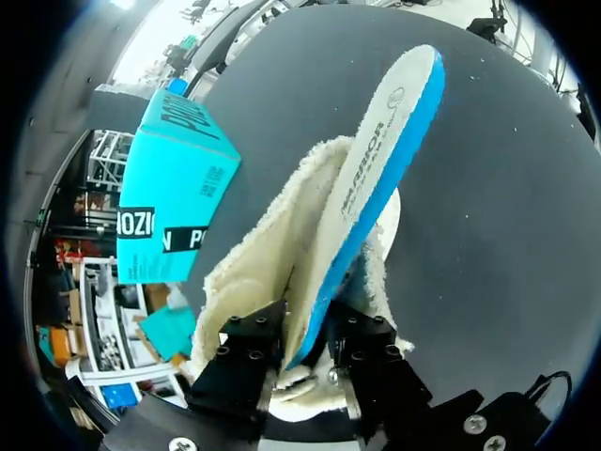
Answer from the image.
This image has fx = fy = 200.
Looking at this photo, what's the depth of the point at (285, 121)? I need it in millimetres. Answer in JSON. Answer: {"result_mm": 219}
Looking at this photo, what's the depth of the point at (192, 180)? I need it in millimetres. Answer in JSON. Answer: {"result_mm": 225}
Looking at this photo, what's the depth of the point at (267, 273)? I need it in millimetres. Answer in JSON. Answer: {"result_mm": 127}
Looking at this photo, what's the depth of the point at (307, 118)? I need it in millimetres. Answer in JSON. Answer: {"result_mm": 199}
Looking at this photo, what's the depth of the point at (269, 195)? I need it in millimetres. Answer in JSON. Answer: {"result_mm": 221}
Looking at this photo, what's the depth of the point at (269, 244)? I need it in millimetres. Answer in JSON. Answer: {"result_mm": 125}
